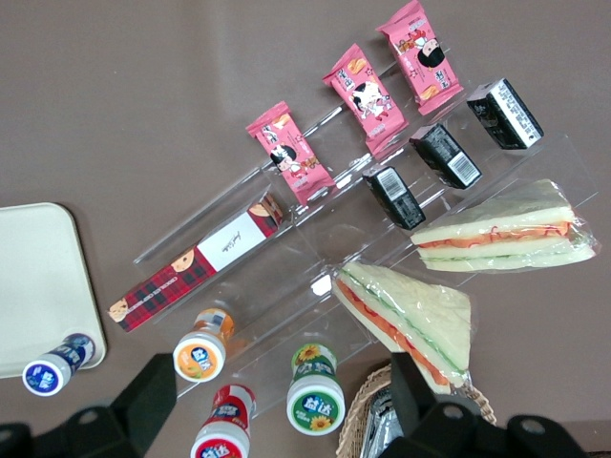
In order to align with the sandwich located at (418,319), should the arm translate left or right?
right
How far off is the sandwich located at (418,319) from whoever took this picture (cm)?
33.7
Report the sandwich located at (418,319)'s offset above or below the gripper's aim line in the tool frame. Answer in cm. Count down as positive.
5.2
